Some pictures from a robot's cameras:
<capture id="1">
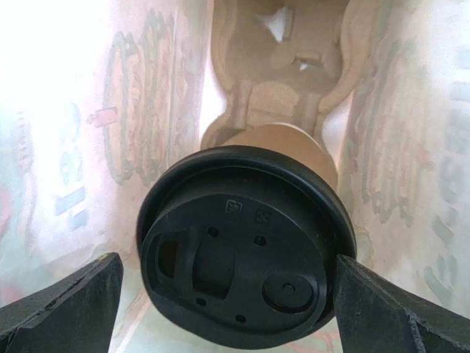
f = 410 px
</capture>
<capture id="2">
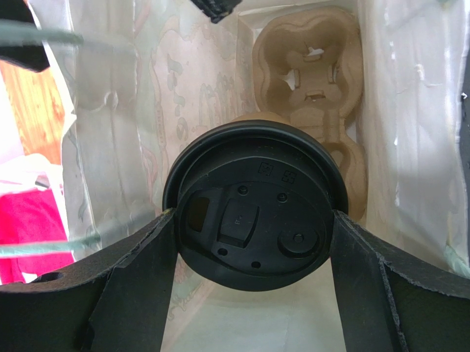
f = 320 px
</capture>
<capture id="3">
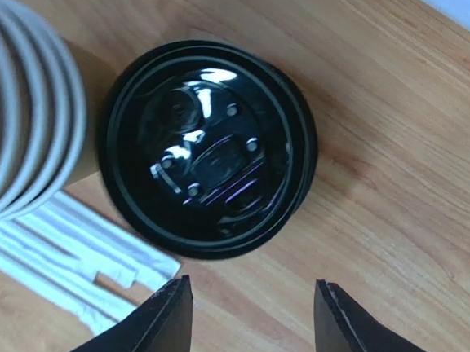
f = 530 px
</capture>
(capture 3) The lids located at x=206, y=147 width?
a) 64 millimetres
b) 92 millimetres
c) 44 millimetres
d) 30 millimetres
b
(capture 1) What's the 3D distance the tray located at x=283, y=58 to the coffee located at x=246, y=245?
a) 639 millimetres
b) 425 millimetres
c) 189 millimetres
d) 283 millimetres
c
